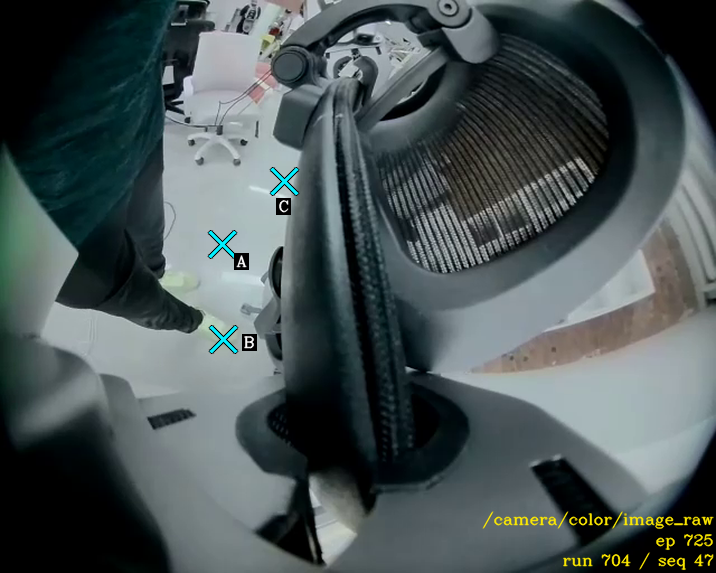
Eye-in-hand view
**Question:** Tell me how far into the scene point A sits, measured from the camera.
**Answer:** ~86.7 centimeters

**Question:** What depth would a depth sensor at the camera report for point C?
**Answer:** ~122.9 centimeters

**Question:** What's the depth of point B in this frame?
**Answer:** ~74.2 centimeters

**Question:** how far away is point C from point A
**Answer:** ~74.3 centimeters

